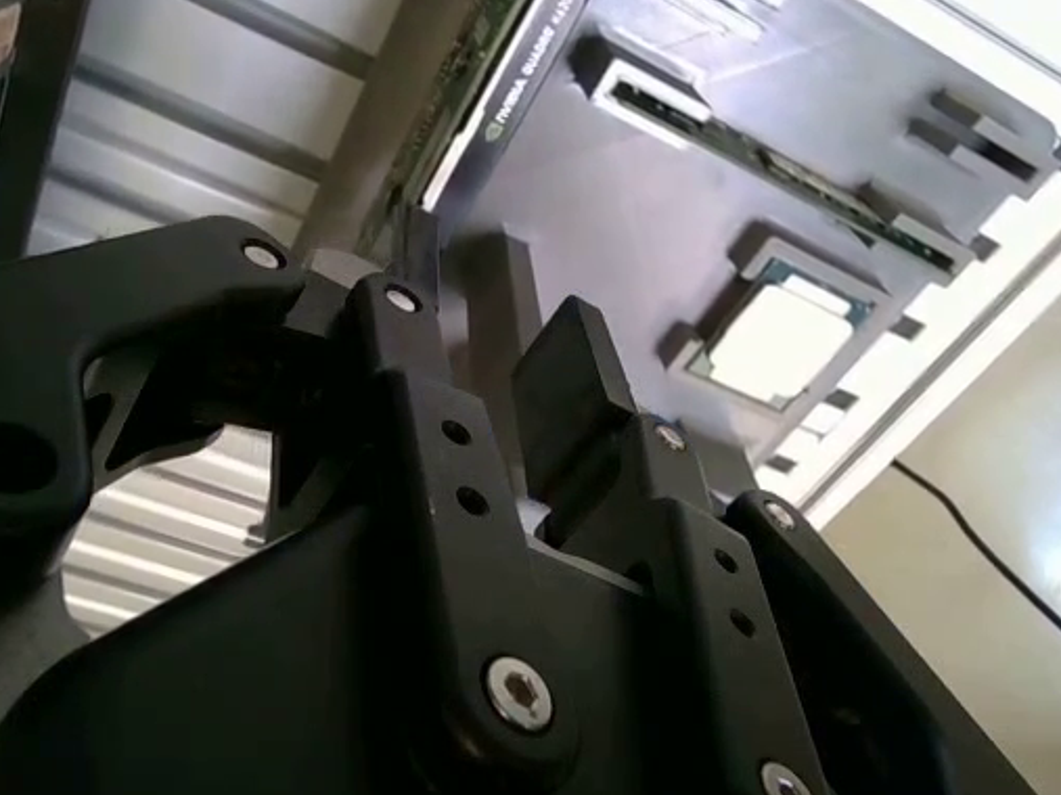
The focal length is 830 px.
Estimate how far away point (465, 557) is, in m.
0.071
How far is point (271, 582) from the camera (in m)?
0.070
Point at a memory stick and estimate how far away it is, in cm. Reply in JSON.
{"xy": [656, 101], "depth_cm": 24.6}
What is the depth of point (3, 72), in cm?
23.7
